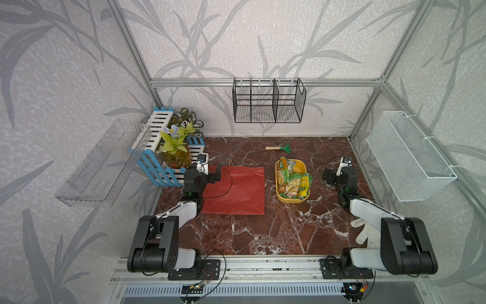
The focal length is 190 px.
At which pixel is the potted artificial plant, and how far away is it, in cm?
(176, 148), 85.0 cm
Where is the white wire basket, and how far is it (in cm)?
(418, 173), 63.0 cm
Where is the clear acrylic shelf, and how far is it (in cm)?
(96, 182), 65.2 cm
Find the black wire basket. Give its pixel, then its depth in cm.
(255, 100), 106.3 cm
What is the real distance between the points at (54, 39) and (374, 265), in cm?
111.9
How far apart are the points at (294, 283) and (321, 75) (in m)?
0.962
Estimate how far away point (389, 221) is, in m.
0.460
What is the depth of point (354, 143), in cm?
125.9
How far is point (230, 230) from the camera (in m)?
0.853
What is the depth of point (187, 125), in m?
0.916
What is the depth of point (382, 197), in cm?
100.1
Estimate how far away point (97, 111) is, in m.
0.670
